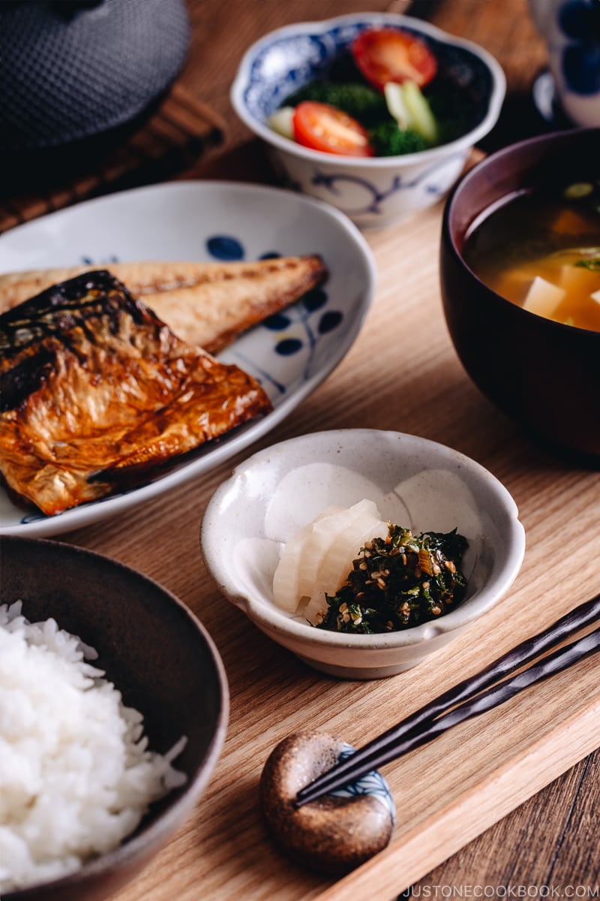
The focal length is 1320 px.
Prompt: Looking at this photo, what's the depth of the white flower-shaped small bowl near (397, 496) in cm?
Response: Approximately 41.7 centimeters

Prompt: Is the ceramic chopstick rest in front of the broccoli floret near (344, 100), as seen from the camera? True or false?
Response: True

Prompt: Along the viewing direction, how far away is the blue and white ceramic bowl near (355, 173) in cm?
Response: Approximately 52.6 centimeters

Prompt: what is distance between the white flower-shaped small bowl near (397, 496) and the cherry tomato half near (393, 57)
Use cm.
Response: Approximately 24.1 centimeters

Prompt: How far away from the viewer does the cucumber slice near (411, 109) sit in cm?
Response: Approximately 55.8 centimeters

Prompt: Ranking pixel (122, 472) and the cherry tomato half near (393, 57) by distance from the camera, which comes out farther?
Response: The cherry tomato half near (393, 57)

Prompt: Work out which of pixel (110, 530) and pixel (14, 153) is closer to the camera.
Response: Pixel (110, 530)

